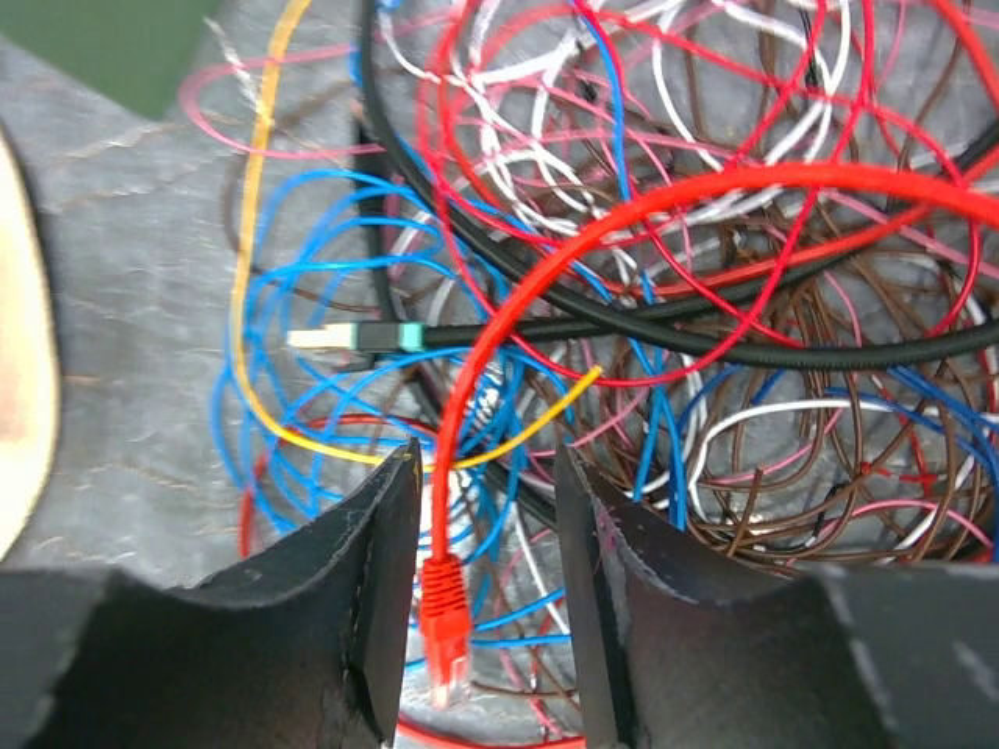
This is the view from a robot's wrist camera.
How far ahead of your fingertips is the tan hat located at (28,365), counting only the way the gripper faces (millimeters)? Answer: Roughly 76 millimeters.
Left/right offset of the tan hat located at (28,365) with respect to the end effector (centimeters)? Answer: 18.0 centimeters to the left.
